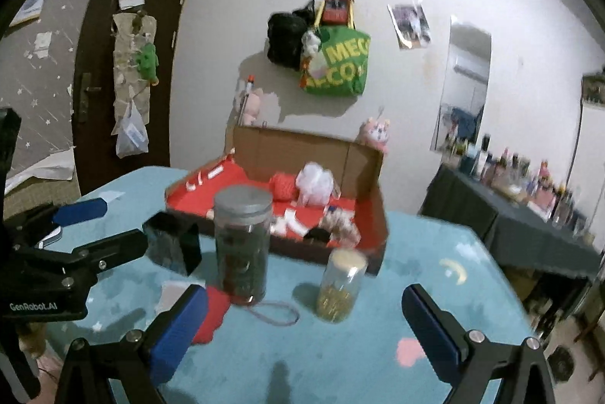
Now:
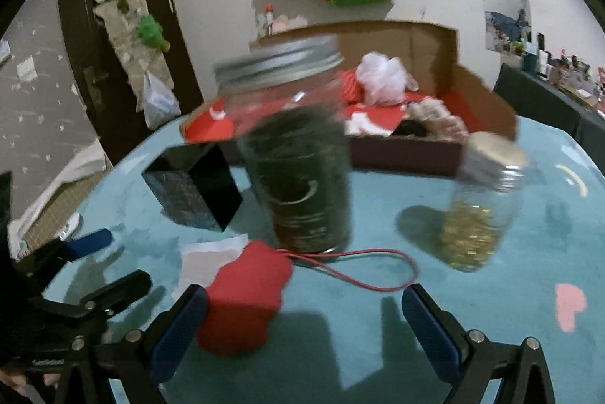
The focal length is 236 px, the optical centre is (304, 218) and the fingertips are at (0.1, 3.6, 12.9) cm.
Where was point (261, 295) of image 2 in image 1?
[211, 316]
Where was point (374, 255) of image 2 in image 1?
[276, 305]
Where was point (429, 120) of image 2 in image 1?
[335, 227]
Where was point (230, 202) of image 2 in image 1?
[194, 258]
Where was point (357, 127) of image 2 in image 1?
[285, 223]
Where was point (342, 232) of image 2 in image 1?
[259, 290]
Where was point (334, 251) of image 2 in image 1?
[253, 300]
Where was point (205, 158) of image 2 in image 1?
[189, 229]
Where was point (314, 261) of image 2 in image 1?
[242, 303]
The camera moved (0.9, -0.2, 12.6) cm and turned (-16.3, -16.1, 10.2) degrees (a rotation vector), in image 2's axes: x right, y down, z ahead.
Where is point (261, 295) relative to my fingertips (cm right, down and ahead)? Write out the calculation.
Match in image 1: (211, 316)
Lens distortion: too large to triangulate
Estimated depth ≈ 12.3 cm
Right of the camera ≈ -2.3 cm
Down from the camera ≈ 4.2 cm
From the fingertips = (right, down, depth) − fingertips = (-2.3, 4.2, 12.3) − (0.1, 3.6, 12.9) = (-2.4, 0.6, -0.6) cm
Would closing now pinch that exact spot? maybe
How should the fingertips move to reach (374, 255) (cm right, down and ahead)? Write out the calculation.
Match in image 1: (276, 305)
Lens distortion: too large to triangulate
Estimated depth ≈ 15.0 cm
Right of the camera ≈ 4.7 cm
Down from the camera ≈ 2.4 cm
From the fingertips = (right, down, depth) − fingertips = (4.7, 2.4, 15.0) − (0.1, 3.6, 12.9) = (4.6, -1.2, 2.1) cm
Would closing now pinch that exact spot? no
